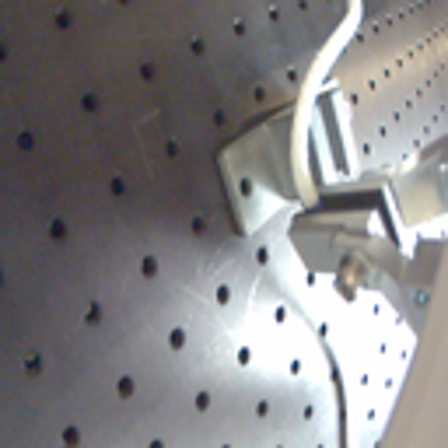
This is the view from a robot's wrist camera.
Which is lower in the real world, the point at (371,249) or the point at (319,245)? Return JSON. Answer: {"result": "point at (319,245)"}
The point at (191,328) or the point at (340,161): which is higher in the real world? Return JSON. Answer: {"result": "point at (340,161)"}
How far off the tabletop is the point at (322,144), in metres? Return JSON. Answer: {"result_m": 0.027}
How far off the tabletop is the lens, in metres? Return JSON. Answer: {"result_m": 0.121}
